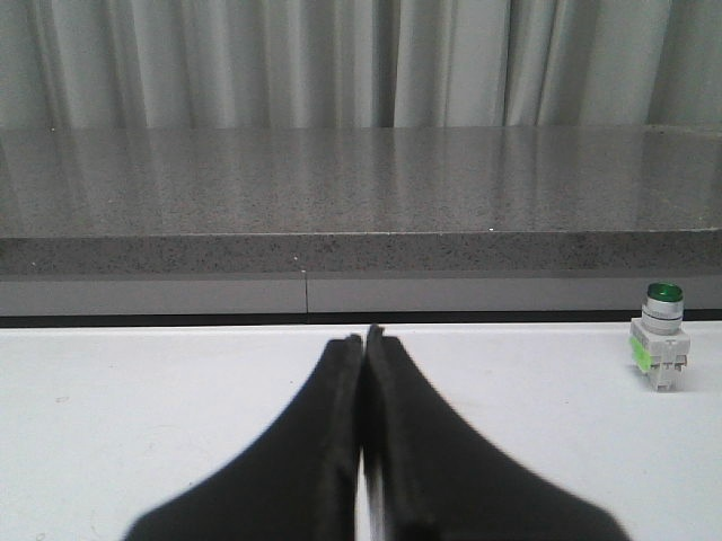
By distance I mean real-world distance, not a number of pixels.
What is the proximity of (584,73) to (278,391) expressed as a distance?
95.7 centimetres

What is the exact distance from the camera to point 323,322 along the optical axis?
1.819 feet

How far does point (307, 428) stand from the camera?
82 millimetres

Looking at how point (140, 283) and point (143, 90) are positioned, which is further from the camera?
point (143, 90)

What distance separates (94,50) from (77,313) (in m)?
0.719

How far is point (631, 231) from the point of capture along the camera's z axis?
1.644ft

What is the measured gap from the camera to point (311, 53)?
1.052m

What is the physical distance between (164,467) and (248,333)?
177 mm

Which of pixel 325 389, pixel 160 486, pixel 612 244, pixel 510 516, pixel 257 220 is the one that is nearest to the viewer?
pixel 510 516

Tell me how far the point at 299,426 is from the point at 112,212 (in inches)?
22.00

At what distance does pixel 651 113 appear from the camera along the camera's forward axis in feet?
3.695

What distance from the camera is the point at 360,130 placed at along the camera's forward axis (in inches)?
42.52

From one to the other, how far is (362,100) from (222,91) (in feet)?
0.886

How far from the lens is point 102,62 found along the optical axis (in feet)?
3.551

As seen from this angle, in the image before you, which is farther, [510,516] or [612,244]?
[612,244]

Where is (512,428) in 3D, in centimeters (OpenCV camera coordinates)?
(10.8, 13.2, 39.9)

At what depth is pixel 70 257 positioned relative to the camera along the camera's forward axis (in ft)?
1.699

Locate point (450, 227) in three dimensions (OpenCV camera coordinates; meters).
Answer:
(0.084, -0.017, 0.523)

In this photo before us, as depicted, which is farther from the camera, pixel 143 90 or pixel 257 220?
pixel 143 90

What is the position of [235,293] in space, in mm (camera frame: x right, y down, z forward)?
(-124, 47, 543)

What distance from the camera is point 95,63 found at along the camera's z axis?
1.076 meters

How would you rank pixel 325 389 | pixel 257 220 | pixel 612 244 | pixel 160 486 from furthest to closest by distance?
pixel 257 220 > pixel 612 244 > pixel 160 486 > pixel 325 389

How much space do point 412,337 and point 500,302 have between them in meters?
0.097
